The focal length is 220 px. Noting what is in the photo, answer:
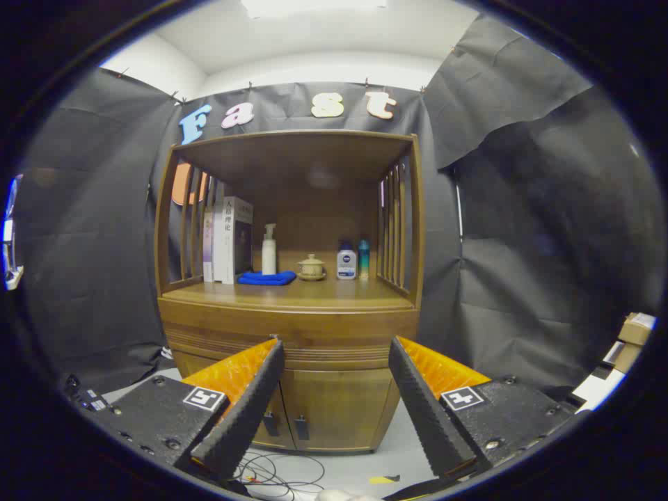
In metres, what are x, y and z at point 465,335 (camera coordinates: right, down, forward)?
(0.609, 0.455, 0.840)

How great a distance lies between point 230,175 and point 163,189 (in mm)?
290

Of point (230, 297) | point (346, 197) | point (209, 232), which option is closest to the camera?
point (230, 297)

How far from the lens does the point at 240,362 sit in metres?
0.103

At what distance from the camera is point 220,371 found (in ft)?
0.287

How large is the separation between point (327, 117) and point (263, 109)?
1.242 feet

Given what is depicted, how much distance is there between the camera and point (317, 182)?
0.745m

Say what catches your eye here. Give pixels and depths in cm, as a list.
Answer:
- wooden cabinet (291,327): 37.0 cm

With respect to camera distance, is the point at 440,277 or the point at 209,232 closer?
the point at 209,232

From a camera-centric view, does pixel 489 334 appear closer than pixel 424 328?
Yes

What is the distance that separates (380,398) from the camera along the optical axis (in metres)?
0.378

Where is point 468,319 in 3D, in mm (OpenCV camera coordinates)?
(614, 362, 842)

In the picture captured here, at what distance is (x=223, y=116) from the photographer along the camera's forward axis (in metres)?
0.972

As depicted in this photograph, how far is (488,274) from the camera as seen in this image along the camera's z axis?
0.773 meters

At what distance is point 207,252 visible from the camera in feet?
1.983

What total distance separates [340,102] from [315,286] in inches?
44.49

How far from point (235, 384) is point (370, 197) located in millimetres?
811

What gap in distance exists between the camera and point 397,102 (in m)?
0.987
